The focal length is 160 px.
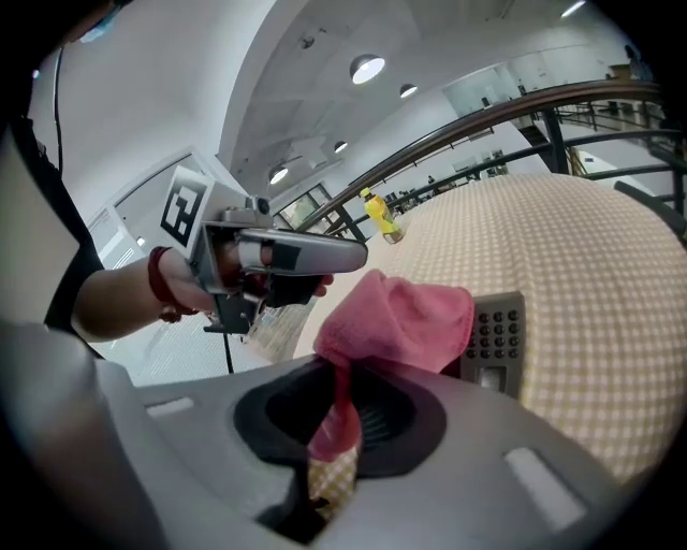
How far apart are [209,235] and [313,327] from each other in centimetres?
49.3

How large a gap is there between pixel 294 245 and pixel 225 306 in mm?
98

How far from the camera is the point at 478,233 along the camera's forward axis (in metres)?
0.335

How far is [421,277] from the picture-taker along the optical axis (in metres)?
0.386

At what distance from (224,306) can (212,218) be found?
8.4 cm

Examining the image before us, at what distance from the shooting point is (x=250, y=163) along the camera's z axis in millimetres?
3392

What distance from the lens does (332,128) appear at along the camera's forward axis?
14.674 feet

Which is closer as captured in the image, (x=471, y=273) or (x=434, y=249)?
(x=471, y=273)

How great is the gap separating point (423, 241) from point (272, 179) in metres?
4.021

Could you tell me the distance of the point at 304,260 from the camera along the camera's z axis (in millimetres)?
124

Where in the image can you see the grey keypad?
[500, 333]

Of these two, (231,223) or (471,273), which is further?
(471,273)

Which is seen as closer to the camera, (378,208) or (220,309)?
(220,309)

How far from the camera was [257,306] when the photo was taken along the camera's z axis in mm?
142

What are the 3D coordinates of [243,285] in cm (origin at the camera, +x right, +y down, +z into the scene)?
(-9.7, 1.0, 13.6)

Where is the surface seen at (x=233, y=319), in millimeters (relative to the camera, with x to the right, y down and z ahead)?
(-114, 46, 140)

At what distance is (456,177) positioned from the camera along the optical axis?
2.141 feet

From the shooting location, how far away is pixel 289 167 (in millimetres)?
3732
